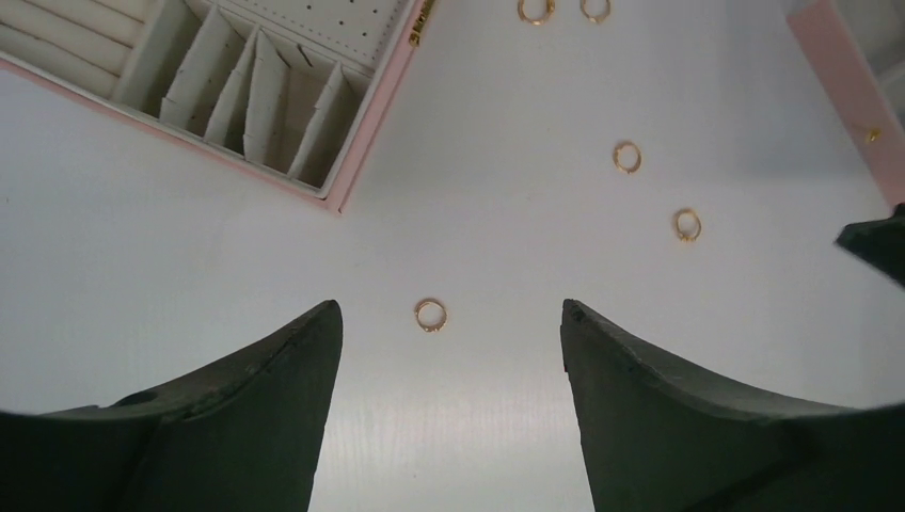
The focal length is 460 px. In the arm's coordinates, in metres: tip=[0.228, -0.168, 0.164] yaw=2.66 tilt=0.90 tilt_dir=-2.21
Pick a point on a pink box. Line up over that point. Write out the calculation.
Pink box: at (255, 80)
Where the gripper would land: (407, 286)
Offset right in the picture ≈ -0.077 m
Offset up in the picture ≈ 0.101 m
Picture right, in the arm's axes = (cos(yaw), sin(yaw)) = (cos(2.66), sin(2.66)) = (-0.886, 0.463)
Picture up, in the arm's axes = (-sin(yaw), cos(yaw)) = (-0.463, -0.886)
Move = offset right × picture right + offset up × picture up = -0.077 × (-0.886, 0.463) + 0.101 × (-0.463, -0.886) = (0.021, -0.125) m
New position = tip + move = (0.228, -0.168) + (0.021, -0.125) = (0.249, -0.293) m
Length of the move = √(0.021² + (-0.125)²) = 0.127 m
Lined up before moving (within 0.02 m)? 0.127 ≥ 0.02, so no
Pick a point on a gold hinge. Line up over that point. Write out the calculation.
Gold hinge: at (416, 32)
Where the gripper would land: (407, 286)
Offset right in the picture ≈ -0.001 m
Offset up in the picture ≈ 0.133 m
Picture right, in the arm's axes = (cos(yaw), sin(yaw)) = (cos(2.66), sin(2.66)) = (-0.886, 0.463)
Picture up, in the arm's axes = (-sin(yaw), cos(yaw)) = (-0.463, -0.886)
Move = offset right × picture right + offset up × picture up = -0.001 × (-0.886, 0.463) + 0.133 × (-0.463, -0.886) = (-0.061, -0.118) m
New position = tip + move = (0.228, -0.168) + (-0.061, -0.118) = (0.167, -0.286) m
Length of the move = √((-0.061)² + (-0.118)²) = 0.133 m
Lined up before moving (within 0.02 m)? 0.133 ≥ 0.02, so no
